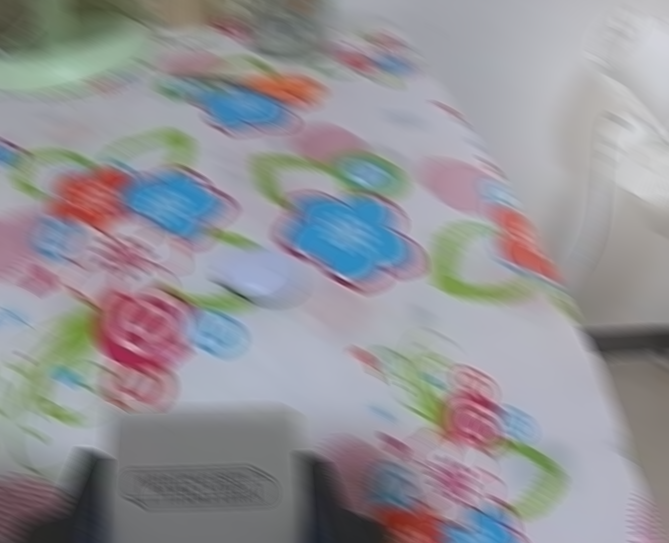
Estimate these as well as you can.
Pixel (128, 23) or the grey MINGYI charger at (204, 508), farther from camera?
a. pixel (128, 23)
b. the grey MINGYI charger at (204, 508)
a
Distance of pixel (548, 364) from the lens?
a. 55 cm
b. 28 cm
b
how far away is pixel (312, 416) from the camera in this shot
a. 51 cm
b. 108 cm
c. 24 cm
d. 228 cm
c
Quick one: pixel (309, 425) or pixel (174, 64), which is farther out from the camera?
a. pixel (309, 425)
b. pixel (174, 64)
b
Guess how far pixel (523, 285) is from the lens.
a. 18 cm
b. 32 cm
b
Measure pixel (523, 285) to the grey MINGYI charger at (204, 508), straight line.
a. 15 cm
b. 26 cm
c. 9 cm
b
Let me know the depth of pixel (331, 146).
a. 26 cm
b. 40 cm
b
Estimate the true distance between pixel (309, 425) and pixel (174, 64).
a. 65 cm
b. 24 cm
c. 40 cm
c
